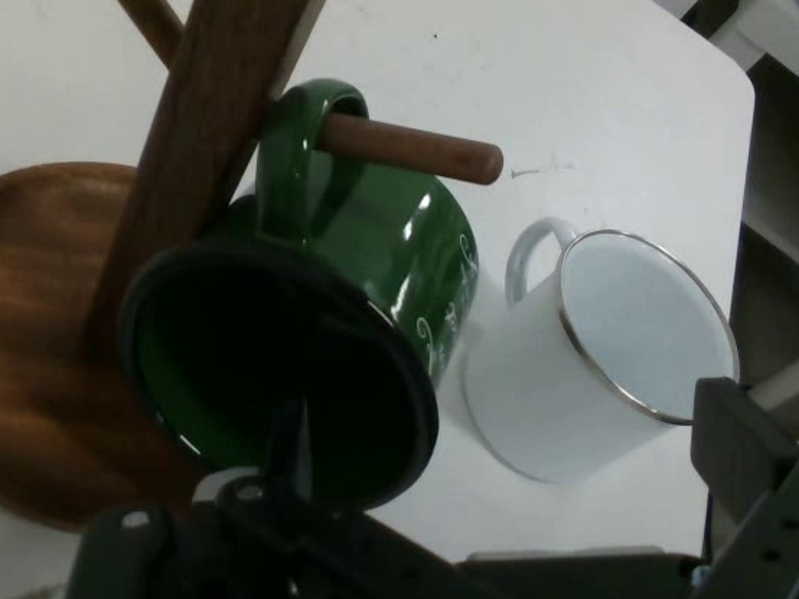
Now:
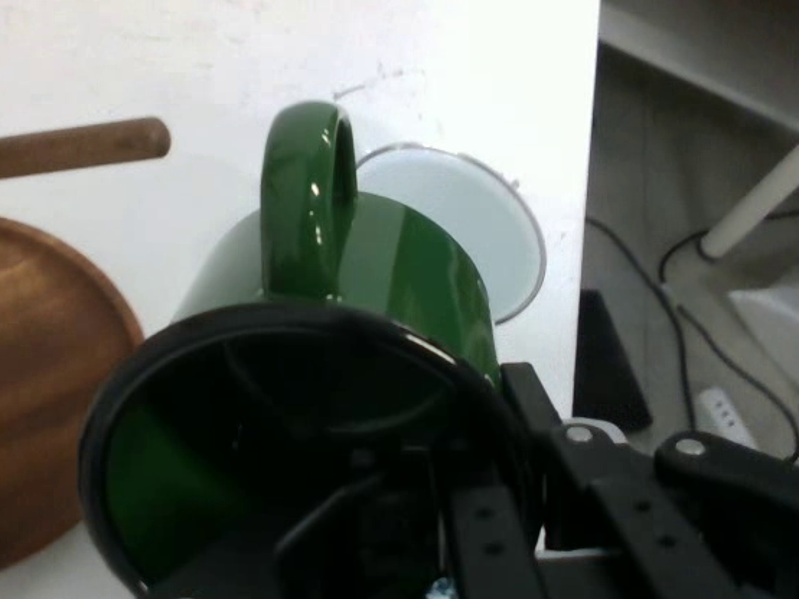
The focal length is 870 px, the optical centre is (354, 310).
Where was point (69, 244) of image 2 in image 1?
hidden
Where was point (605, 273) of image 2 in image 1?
hidden
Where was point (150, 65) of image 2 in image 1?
hidden
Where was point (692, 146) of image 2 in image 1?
[745, 303]
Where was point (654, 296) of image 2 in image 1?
hidden
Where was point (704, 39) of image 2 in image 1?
[782, 204]
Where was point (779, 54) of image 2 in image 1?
out of view
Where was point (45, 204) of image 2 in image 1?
hidden
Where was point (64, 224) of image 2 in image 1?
hidden
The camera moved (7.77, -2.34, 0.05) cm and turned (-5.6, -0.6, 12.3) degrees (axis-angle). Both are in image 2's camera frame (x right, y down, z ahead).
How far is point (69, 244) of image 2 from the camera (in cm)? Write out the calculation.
In image 1: hidden, so can't triangulate
Depth ≈ 36.5 cm
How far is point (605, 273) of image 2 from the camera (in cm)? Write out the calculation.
In image 1: hidden, so can't triangulate
Depth ≈ 125.0 cm
